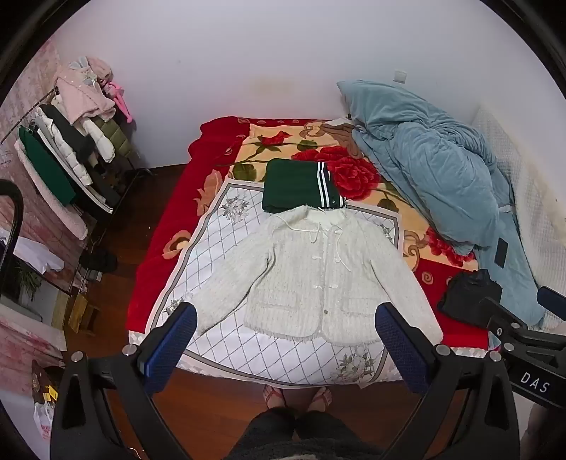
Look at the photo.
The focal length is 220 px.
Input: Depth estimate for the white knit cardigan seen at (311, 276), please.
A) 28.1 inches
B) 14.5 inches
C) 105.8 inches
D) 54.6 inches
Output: A) 28.1 inches
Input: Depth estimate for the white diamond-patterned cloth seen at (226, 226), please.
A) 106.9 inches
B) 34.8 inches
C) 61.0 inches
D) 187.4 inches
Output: B) 34.8 inches
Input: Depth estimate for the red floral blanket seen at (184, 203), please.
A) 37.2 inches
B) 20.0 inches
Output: A) 37.2 inches
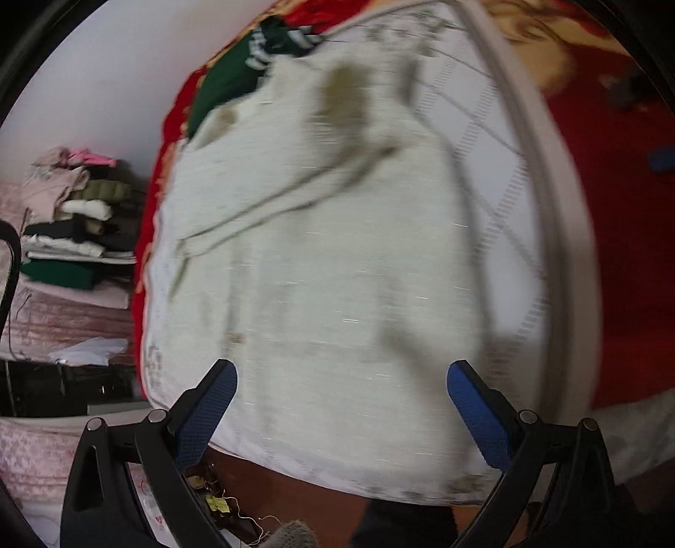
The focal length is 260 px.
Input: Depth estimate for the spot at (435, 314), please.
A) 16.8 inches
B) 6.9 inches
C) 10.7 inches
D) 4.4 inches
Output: B) 6.9 inches
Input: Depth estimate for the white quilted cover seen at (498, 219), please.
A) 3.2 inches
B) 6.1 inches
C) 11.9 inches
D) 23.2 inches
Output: B) 6.1 inches
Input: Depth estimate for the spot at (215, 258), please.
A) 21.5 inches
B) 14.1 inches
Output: B) 14.1 inches
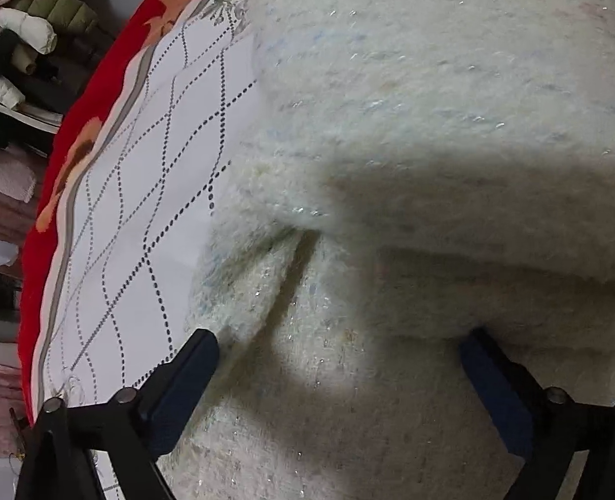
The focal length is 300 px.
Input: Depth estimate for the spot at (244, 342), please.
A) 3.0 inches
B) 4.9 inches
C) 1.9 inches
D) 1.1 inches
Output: B) 4.9 inches
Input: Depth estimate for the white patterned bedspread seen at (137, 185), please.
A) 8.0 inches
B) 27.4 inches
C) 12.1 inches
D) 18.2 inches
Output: A) 8.0 inches
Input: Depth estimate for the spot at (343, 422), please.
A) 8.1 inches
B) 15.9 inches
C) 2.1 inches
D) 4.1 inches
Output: D) 4.1 inches
